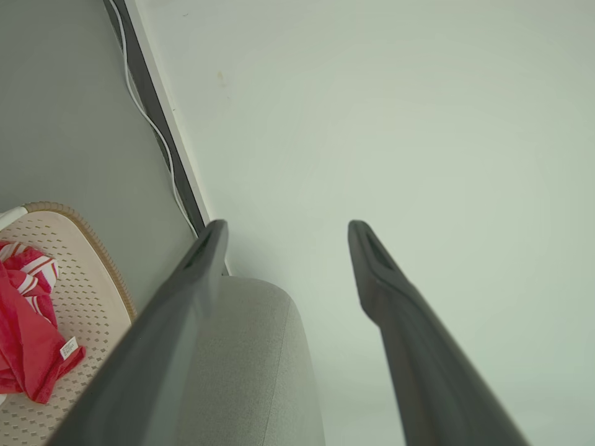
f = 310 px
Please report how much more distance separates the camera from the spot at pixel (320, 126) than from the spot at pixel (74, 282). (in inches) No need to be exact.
8 in
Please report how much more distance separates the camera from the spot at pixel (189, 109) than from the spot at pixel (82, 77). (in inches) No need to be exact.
6 in
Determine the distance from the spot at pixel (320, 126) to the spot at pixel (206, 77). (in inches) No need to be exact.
9 in
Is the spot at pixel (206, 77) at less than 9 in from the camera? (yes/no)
No
